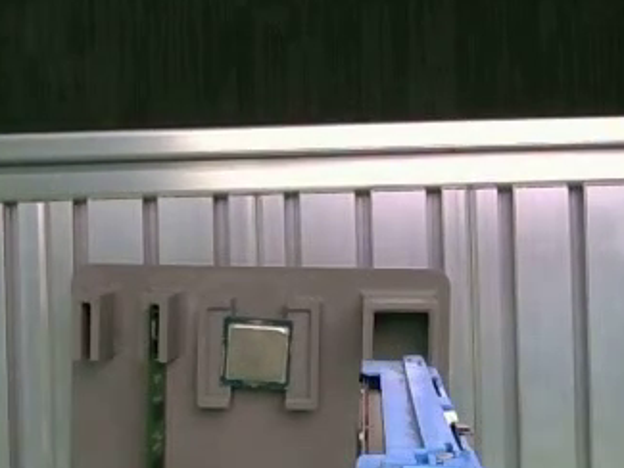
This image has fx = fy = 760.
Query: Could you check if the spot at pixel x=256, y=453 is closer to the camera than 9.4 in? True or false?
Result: false
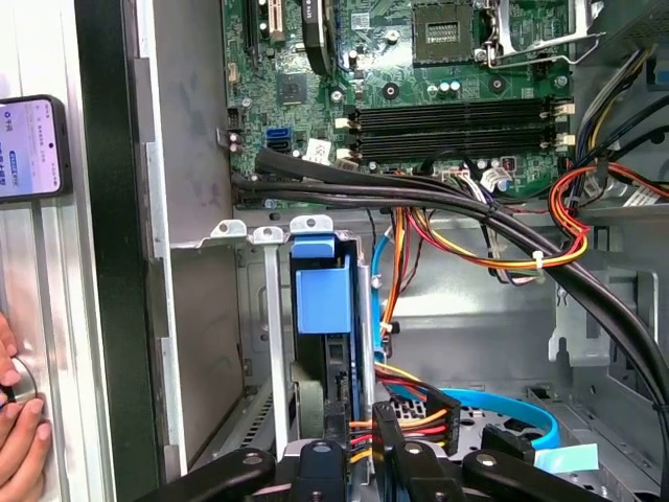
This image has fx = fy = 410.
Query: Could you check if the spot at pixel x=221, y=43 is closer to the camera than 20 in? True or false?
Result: true
